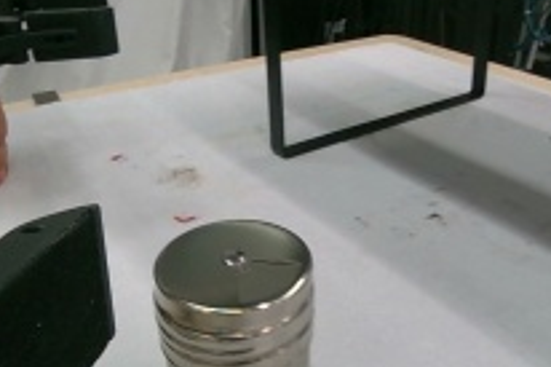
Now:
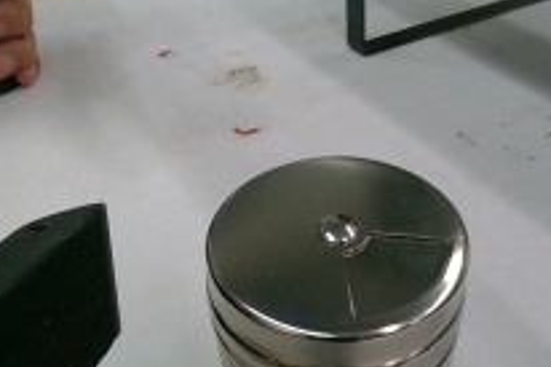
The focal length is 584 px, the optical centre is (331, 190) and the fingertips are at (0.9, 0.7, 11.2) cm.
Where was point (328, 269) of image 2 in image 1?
[228, 279]
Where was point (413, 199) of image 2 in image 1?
[283, 241]
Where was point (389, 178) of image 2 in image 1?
[270, 230]
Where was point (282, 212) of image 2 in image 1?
[201, 250]
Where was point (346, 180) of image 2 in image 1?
[242, 232]
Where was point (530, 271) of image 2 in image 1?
[402, 317]
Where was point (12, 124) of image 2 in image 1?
out of view
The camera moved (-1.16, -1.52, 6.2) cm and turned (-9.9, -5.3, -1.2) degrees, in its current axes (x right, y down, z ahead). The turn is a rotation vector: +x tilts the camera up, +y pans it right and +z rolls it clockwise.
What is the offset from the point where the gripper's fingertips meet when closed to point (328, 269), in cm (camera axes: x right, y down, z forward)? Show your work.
In image 1: (228, 279)
Lens distortion: small
Without the rotation = (228, 279) rotated by (9.9, 5.3, 1.2) degrees = (283, 175)
Shift in y = 175 - 269 = -94 px
Pixels from centre = 175 - 190 = -15 px
Depth = (focal length · move down - pixels from centre · move ahead) / shift = (584 · (-1.52) - (-15) · 6.2) / (-94) = (-887.68 - (-93)) / (-94) = -794.68 / (-94) = 8.5 cm
Right of the camera = (x - centre x) · depth / focal length = (328 - 331) · 8.5 / 584 = 0.0 cm
Down from the camera = (y - centre y) · depth / focal length = (269 - 190) · 8.5 / 584 = 1.1 cm
Offset = (right, down, depth) - fingertips = (0.0, 1.1, 8.5) - (0.9, 0.7, 11.2) = (-0.9, 0.4, -2.7) cm
Between the fingers? maybe
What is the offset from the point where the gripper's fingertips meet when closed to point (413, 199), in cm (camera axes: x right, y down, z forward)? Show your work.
In image 1: (283, 241)
Lens distortion: small
Without the rotation = (283, 241) rotated by (9.9, 5.3, 1.2) degrees = (337, 139)
Shift in x = 337 - 413 = -76 px
Pixels from centre = 337 - 331 = 6 px
Depth = (focal length · move right - pixels from centre · move ahead) / shift = (584 · (-1.16) - 6 · 6.2) / (-76) = (-677.44 - 37.2) / (-76) = -714.64 / (-76) = 9.4 cm
Right of the camera = (x - centre x) · depth / focal length = (413 - 331) · 9.4 / 584 = 1.3 cm
Down from the camera = (y - centre y) · depth / focal length = (199 - 190) · 9.4 / 584 = 0.1 cm
Offset = (right, down, depth) - fingertips = (1.3, 0.1, 9.4) - (0.9, 0.7, 11.2) = (0.4, -0.6, -1.8) cm
Between the fingers? maybe
